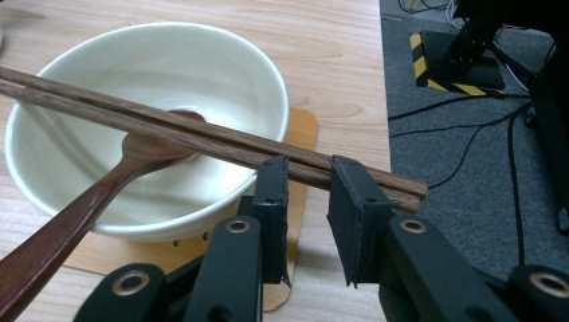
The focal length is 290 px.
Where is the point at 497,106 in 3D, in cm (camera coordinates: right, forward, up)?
(80.3, 108.2, 20.6)

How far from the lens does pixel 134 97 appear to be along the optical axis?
17.7 centimetres

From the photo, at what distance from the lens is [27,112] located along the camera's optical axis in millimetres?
112

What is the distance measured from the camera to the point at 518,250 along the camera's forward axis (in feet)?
2.64

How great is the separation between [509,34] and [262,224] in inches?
69.46

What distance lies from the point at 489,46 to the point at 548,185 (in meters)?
0.56

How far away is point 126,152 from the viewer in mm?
128

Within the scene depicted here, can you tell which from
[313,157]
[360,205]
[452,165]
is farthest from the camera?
[452,165]

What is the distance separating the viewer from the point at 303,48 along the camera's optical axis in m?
0.27

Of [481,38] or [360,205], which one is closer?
[360,205]

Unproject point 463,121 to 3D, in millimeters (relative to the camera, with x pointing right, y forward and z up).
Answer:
(645, 1033, 144)

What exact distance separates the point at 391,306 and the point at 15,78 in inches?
5.89

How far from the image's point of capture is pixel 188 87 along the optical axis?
186 mm

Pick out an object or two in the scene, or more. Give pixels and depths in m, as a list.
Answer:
- white bowl (153, 81): 0.178 m
- orange mat (305, 134): 0.210 m

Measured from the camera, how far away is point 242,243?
0.06 metres

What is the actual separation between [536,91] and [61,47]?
137.4 cm

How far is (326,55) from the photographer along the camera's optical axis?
0.858 ft

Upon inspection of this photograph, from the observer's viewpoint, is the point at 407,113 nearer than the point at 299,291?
No
